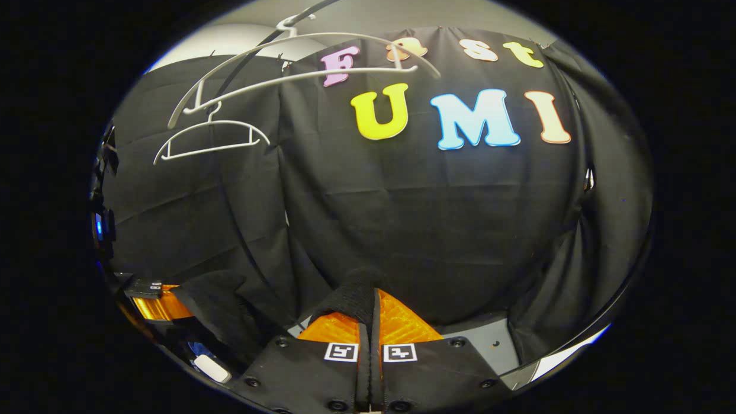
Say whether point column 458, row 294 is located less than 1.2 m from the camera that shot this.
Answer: yep
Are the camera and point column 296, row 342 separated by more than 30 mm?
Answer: yep
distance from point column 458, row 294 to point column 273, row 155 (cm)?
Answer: ~132.3 cm
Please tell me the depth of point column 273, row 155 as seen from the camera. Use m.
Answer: ~0.973 m
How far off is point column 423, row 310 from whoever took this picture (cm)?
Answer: ~88.1 cm
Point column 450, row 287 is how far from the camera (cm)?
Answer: ~79.5 cm
